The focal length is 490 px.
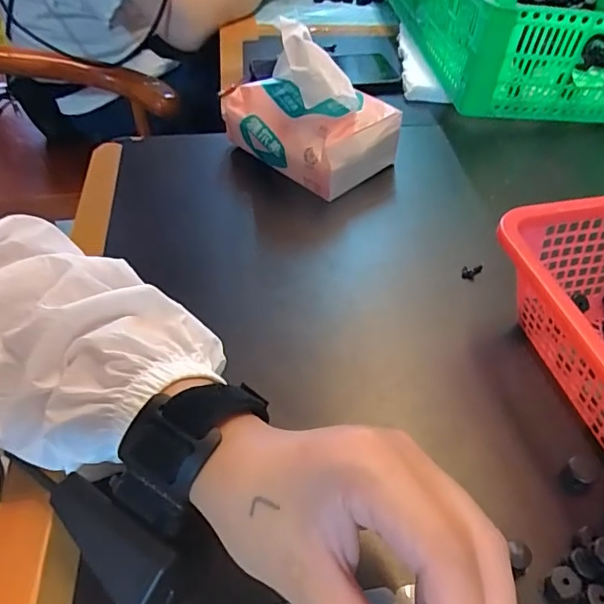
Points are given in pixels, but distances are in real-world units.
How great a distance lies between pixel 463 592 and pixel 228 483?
3.74 inches

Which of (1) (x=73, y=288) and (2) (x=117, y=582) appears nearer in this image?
(2) (x=117, y=582)

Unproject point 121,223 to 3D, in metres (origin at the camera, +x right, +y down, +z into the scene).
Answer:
(-0.182, -0.078, 0.525)

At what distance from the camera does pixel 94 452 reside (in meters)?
0.236

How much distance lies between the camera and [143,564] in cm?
20.0

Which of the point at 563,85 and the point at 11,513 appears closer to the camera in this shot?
the point at 11,513

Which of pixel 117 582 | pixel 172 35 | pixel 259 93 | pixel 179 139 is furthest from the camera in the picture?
pixel 172 35

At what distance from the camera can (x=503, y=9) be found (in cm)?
44.5

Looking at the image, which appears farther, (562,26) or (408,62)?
(408,62)

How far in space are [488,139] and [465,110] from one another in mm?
39

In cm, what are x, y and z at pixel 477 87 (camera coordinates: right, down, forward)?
(18.0, -21.6, 50.6)

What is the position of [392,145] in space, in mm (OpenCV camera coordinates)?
(84, -140, 452)

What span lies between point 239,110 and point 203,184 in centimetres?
8.5

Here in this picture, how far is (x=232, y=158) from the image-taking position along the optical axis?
1.638 feet

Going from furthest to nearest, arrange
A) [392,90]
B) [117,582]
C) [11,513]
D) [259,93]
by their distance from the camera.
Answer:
[392,90]
[259,93]
[11,513]
[117,582]

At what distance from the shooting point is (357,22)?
2.439ft

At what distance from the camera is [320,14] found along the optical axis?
2.578 ft

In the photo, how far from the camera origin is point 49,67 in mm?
736

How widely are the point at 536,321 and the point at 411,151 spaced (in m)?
0.257

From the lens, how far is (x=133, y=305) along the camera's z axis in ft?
0.872

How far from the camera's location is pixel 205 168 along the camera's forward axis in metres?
0.509

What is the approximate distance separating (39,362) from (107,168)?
30.8 cm

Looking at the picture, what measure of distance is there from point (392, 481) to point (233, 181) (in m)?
0.413
